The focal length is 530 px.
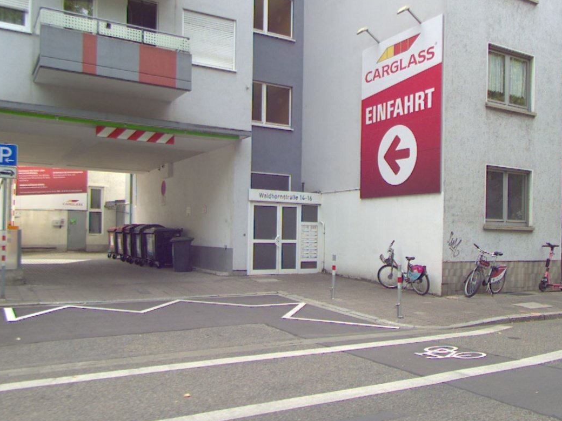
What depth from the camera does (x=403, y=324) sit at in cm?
878

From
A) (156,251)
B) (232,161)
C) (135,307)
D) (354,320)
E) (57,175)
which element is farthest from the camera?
(57,175)

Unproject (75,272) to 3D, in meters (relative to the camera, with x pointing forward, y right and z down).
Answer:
(14.30, -5.54, 1.62)

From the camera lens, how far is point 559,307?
423 inches

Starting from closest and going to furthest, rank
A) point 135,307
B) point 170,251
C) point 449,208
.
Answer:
point 135,307 → point 449,208 → point 170,251

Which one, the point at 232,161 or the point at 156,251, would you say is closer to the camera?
the point at 232,161

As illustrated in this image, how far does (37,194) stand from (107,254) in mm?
7487

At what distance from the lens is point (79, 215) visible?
28.0m

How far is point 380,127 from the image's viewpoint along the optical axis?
46.3ft

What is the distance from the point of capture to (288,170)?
17628 mm

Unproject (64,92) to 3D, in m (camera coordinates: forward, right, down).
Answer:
(13.06, -5.27, -2.75)

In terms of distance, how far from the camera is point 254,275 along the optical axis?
14500 mm

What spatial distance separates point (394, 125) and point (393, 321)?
614cm

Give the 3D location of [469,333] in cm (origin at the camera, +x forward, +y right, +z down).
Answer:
(791, 283, 178)

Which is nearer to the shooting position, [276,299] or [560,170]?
[276,299]

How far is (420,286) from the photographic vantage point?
485 inches

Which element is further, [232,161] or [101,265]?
[101,265]

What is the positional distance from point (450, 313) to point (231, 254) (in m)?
7.17

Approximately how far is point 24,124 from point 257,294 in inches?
291

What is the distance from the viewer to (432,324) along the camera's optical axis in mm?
8855

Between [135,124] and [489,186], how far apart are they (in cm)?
1050

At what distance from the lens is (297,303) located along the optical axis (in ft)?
35.0

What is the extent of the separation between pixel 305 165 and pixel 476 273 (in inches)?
281
